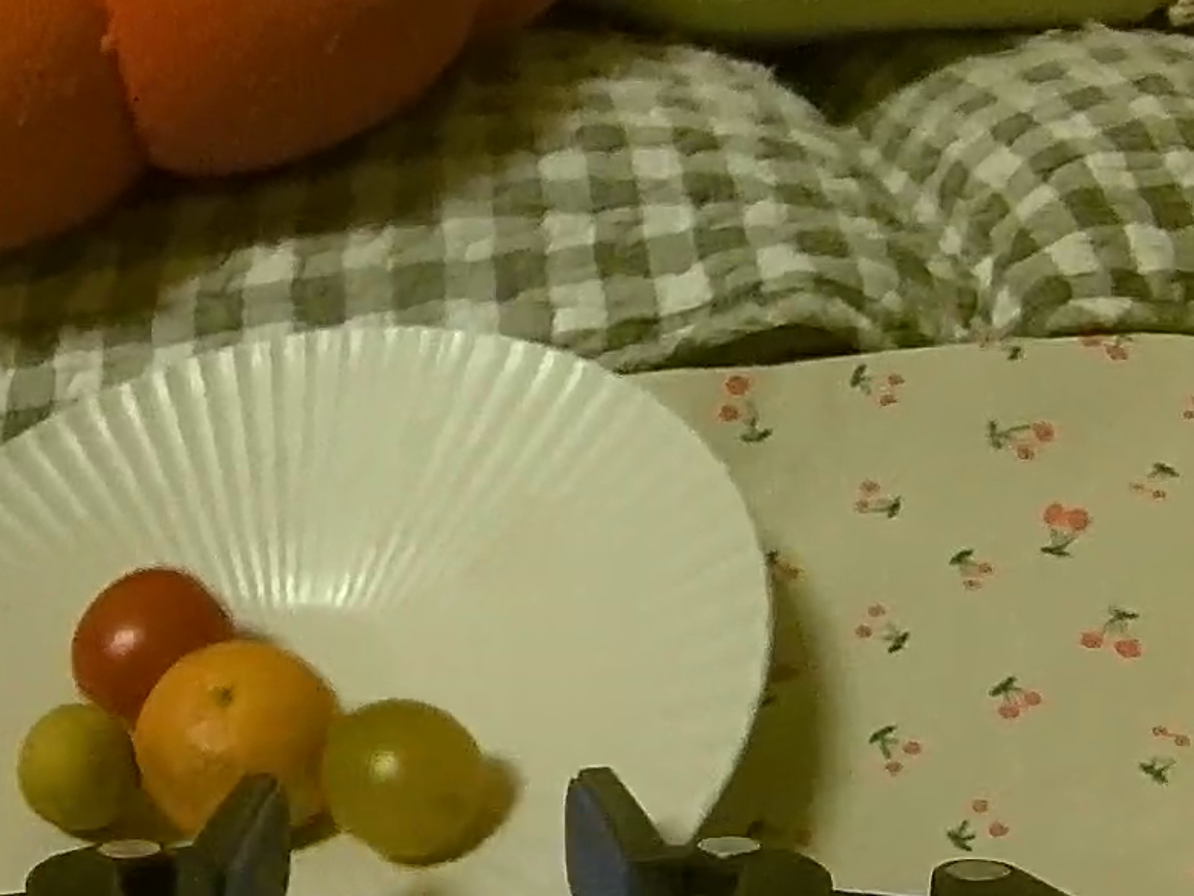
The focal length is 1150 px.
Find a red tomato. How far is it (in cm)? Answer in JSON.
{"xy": [150, 616], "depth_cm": 24.5}
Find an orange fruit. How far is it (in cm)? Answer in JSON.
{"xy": [227, 712], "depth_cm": 21.4}
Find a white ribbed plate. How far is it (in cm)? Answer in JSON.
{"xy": [482, 526], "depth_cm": 27.3}
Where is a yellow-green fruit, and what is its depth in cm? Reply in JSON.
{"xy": [74, 761], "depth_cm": 22.1}
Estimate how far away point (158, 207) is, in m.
0.371
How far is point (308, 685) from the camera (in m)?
0.222
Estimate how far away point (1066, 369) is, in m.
0.278
